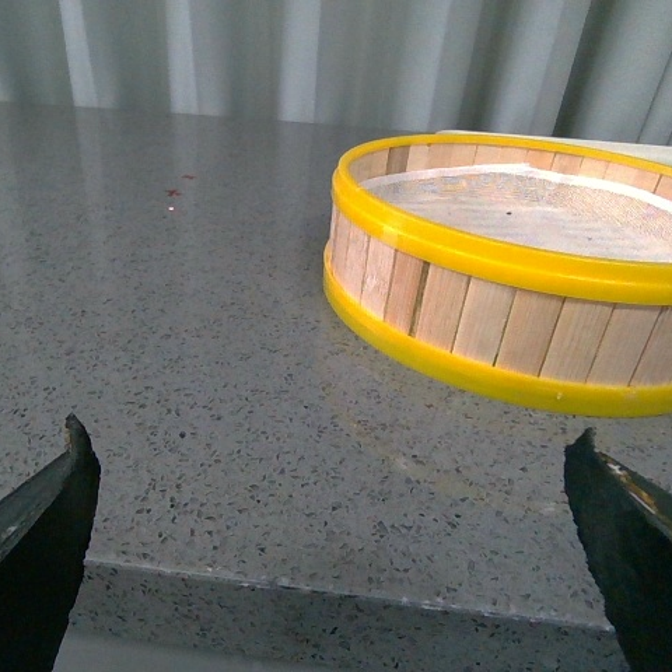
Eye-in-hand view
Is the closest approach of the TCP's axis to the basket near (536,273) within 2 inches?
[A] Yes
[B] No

[B]

